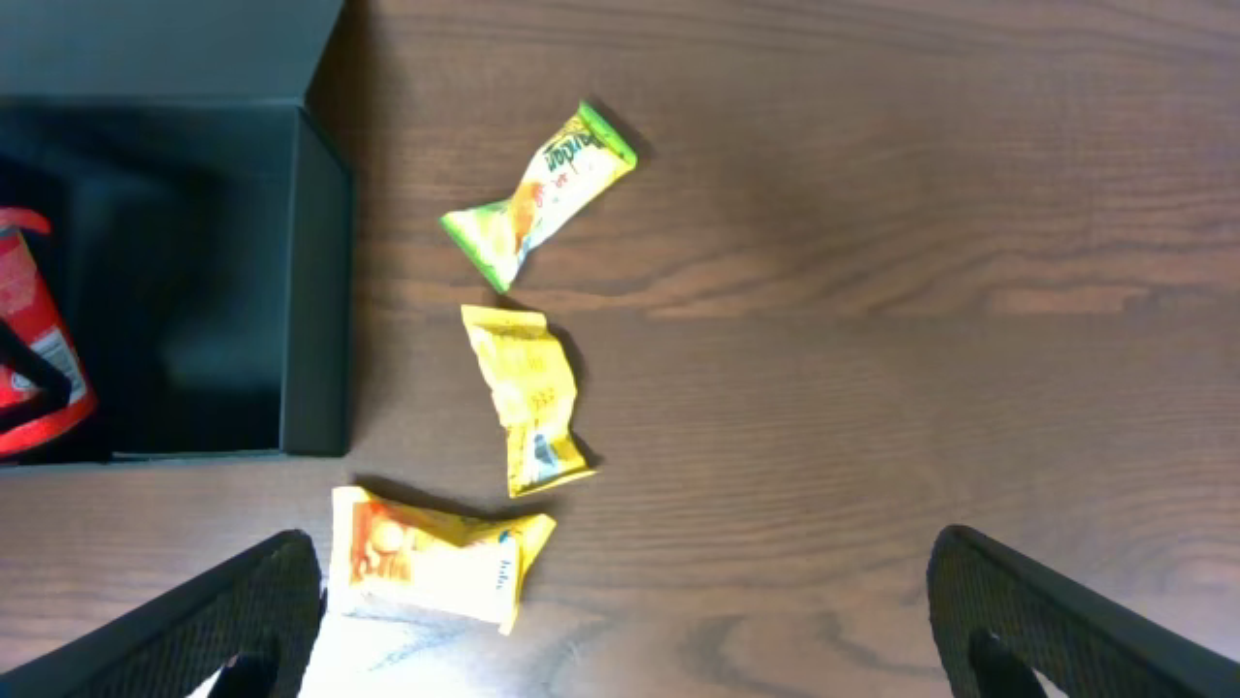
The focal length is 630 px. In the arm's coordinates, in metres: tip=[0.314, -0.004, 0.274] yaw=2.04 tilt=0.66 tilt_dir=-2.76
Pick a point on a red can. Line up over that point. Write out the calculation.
Red can: at (31, 320)
Where the gripper would land: (581, 511)
Error right in the image ~ -0.259 m
Error up in the image ~ 0.086 m
Image right, in the arm's axes = (cos(yaw), sin(yaw)) = (cos(2.04), sin(2.04)) = (-0.452, 0.892)
Image up, in the arm's axes = (-sin(yaw), cos(yaw)) = (-0.892, -0.452)
Move = error right * image right + error up * image up = -0.259 * (-0.452, 0.892) + 0.086 * (-0.892, -0.452) = (0.040, -0.270) m
New position = tip + move = (0.314, -0.004) + (0.040, -0.270) = (0.354, -0.274) m
Length of the move = sqrt(0.040**2 + (-0.270)**2) = 0.273 m
Lined up before moving (within 0.02 m)? 0.273 >= 0.02, so no
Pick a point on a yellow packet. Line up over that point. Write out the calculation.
Yellow packet: at (518, 349)
Where the gripper would land: (581, 511)
Error right in the image ~ -0.038 m
Error up in the image ~ 0.090 m
Image right, in the arm's axes = (cos(yaw), sin(yaw)) = (cos(2.04), sin(2.04)) = (-0.452, 0.892)
Image up, in the arm's axes = (-sin(yaw), cos(yaw)) = (-0.892, -0.452)
Move = error right * image right + error up * image up = -0.038 * (-0.452, 0.892) + 0.090 * (-0.892, -0.452) = (-0.063, -0.075) m
New position = tip + move = (0.314, -0.004) + (-0.063, -0.075) = (0.251, -0.079) m
Length of the move = sqrt((-0.063)**2 + (-0.075)**2) = 0.098 m
Lined up before moving (within 0.02 m)? 0.098 >= 0.02, so no
